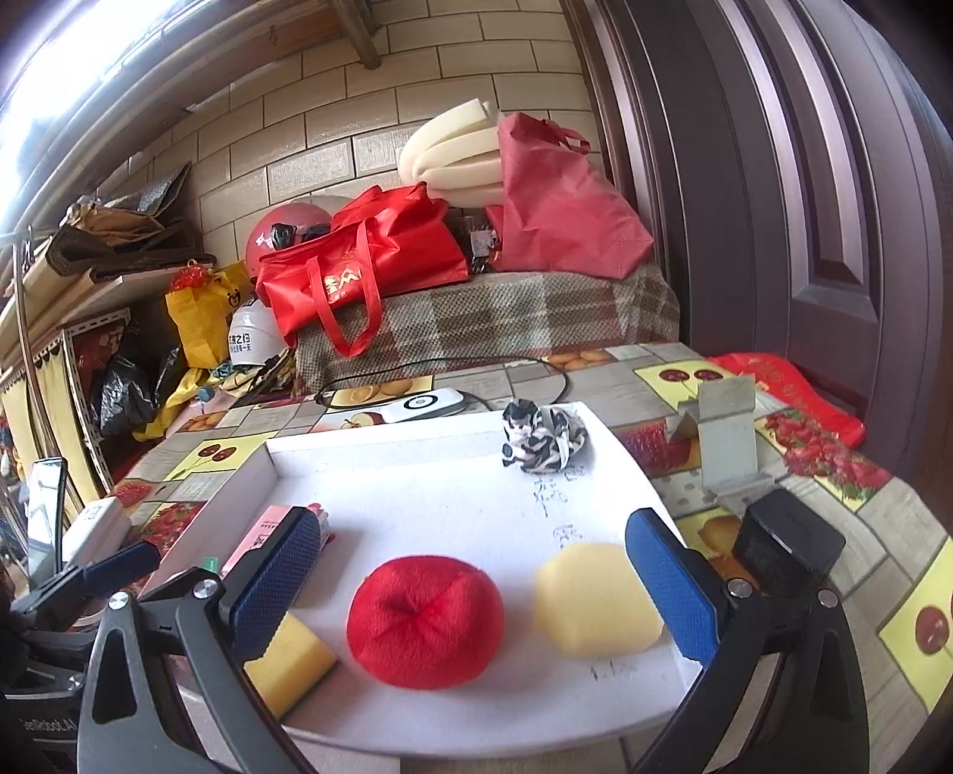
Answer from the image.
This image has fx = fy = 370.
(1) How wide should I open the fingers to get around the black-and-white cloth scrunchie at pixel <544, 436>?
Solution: 5.7 centimeters
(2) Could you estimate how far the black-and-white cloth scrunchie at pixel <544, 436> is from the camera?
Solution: 26.0 centimeters
